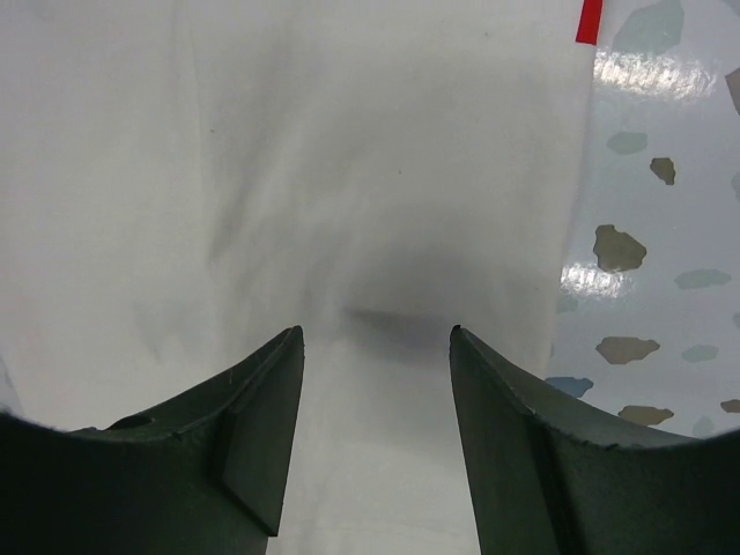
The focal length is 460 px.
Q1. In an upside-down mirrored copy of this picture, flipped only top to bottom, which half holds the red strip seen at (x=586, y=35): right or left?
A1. right

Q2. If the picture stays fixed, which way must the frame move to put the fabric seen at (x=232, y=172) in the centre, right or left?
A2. left

